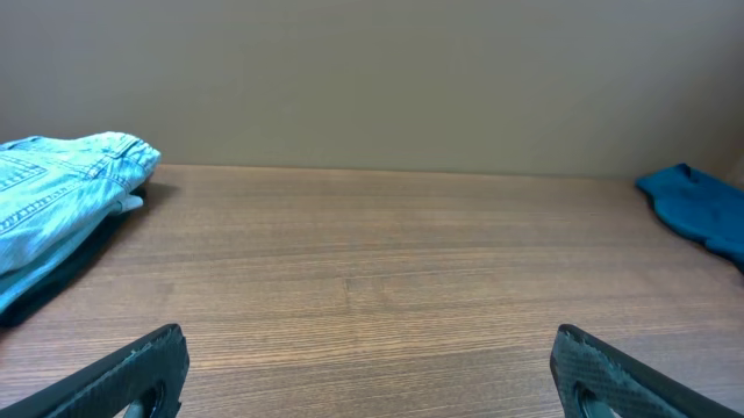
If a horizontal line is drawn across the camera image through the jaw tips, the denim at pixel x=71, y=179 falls above it.
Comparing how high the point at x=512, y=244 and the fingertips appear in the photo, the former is higher.
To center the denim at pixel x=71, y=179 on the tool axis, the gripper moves 309 mm left and 68 mm down.
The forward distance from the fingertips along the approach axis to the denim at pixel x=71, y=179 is 286 mm.
